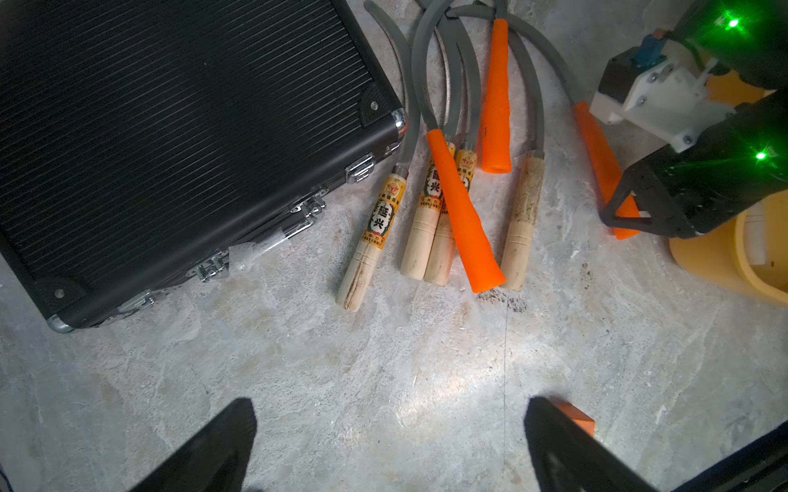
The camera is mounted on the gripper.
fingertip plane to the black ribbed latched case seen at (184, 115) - 0.158 m.
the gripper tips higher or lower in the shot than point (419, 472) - Higher.
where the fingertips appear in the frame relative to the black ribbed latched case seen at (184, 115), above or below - Below.
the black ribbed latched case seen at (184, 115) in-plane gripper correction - 0.147 m left, 0.080 m up.
